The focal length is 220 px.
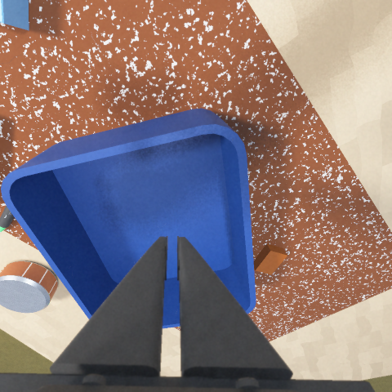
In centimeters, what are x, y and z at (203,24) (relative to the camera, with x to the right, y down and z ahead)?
(0.5, -14.8, 19.2)

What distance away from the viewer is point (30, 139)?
0.717 ft

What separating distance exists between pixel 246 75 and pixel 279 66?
30mm

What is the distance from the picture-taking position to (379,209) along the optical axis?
0.318 meters

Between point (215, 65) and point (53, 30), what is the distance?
0.148 m

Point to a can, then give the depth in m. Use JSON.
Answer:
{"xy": [23, 286], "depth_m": 0.281}

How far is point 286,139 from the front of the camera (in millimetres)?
254

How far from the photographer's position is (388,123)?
25.9cm

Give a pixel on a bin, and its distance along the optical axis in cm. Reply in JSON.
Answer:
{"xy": [139, 205], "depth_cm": 27.1}

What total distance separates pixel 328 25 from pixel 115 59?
0.191m

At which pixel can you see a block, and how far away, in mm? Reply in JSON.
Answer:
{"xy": [269, 259], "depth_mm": 326}

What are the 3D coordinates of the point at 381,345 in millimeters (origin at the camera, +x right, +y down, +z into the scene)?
(385, 317, 510)

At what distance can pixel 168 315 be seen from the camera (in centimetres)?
29.2

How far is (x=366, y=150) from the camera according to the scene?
0.272 meters

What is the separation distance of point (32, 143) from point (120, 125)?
4.00 inches

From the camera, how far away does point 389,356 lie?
53.7 cm

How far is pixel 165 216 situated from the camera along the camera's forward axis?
0.933ft
